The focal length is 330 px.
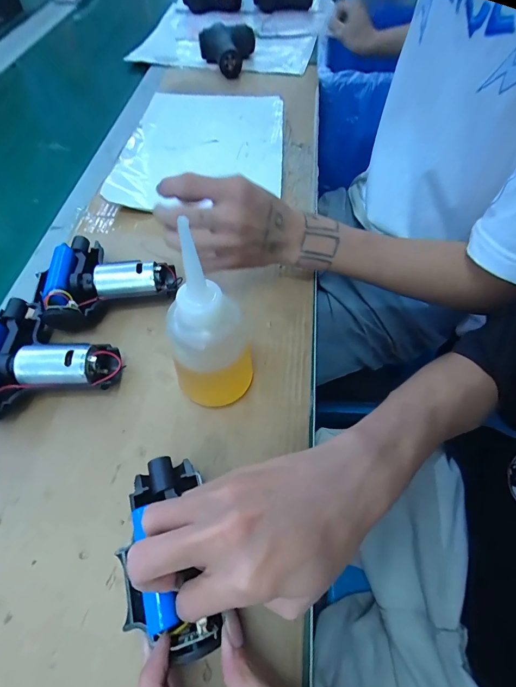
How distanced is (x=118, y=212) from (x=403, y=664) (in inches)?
23.47

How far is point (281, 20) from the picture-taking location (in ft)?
2.45

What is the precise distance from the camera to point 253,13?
0.73 metres

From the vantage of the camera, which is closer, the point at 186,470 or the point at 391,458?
the point at 391,458

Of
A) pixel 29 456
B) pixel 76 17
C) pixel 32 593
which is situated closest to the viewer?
pixel 32 593

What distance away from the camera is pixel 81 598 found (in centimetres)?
22.2

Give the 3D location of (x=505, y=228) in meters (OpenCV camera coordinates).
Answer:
(0.209, -0.097, 0.276)

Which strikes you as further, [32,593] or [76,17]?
[76,17]

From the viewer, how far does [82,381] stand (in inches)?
10.83

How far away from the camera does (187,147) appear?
1.665ft

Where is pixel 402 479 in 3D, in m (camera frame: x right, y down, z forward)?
(0.087, 0.082, 0.197)

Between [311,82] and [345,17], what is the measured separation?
0.15 meters

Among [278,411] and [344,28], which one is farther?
[344,28]

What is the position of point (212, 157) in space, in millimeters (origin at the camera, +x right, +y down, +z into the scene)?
(-71, -292, 517)

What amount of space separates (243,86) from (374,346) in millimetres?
556

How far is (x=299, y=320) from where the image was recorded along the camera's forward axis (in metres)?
0.34

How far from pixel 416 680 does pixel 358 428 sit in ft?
1.03

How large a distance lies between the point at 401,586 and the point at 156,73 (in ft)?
3.01

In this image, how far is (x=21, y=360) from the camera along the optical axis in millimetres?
274

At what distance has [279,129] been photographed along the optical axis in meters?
0.52

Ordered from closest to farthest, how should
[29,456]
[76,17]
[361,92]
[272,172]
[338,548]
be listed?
[338,548], [29,456], [272,172], [361,92], [76,17]

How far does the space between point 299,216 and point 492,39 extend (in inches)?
8.50

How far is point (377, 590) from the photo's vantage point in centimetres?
36.7
